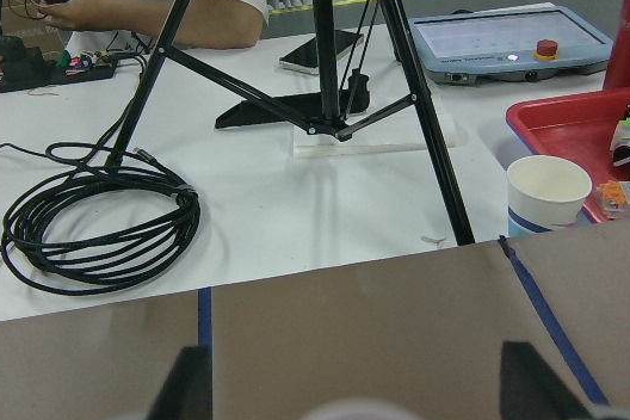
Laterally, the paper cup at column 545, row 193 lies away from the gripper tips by 7.7 inches right.
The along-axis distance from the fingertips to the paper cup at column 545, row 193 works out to 13.2 inches.
